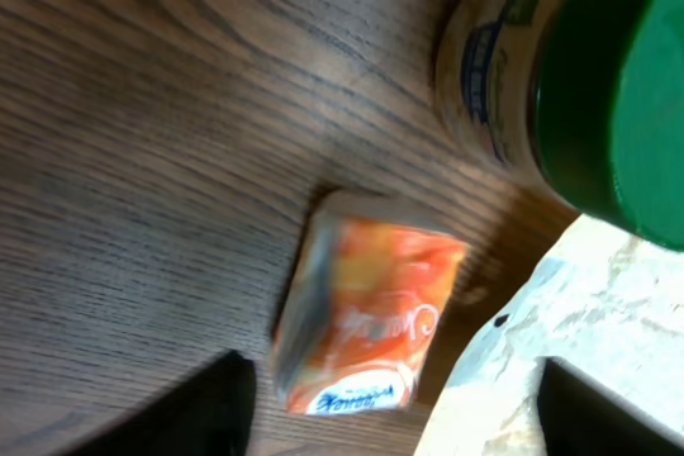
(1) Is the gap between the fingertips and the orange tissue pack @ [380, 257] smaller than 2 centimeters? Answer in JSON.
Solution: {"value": false}
